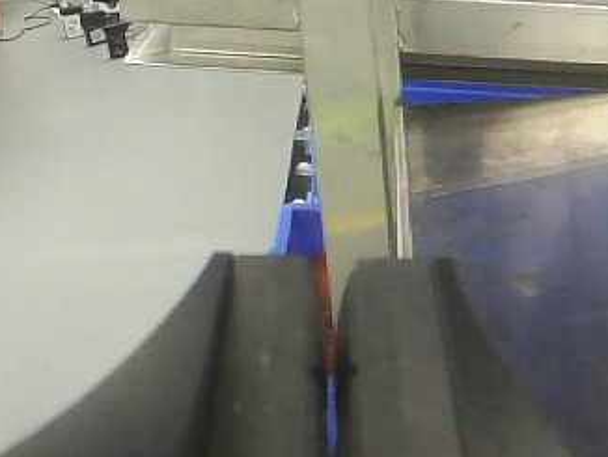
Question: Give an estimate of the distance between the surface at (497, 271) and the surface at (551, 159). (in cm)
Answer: 12.8

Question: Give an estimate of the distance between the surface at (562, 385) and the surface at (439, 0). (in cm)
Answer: 31.7

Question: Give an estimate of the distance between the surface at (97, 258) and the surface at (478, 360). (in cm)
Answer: 198.0

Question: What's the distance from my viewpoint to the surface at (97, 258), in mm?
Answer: 2019

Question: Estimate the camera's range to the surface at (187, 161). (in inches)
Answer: 96.7

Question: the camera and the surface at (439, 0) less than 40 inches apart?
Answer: yes

